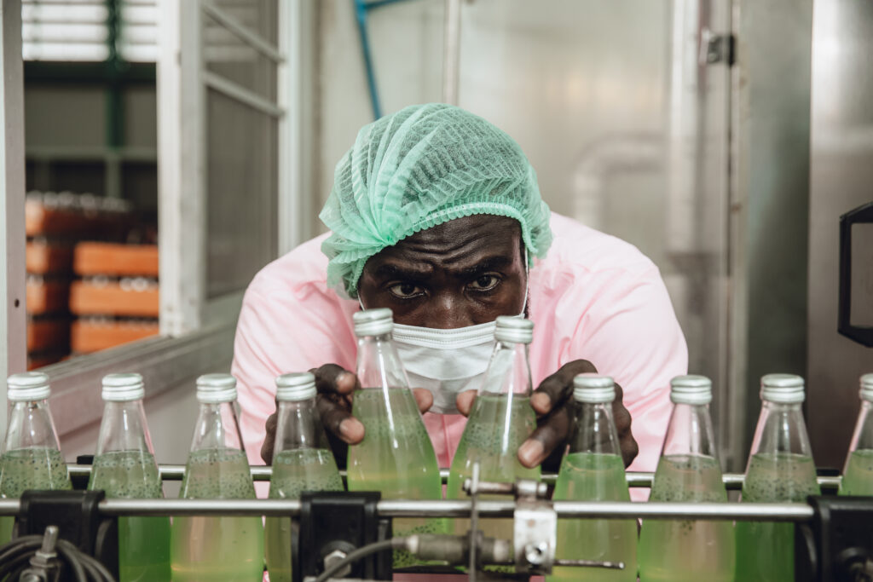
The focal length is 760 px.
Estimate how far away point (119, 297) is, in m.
3.129
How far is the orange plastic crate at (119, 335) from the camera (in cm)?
315.6
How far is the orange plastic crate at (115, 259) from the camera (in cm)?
318.2
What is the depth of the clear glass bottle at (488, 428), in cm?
79.3
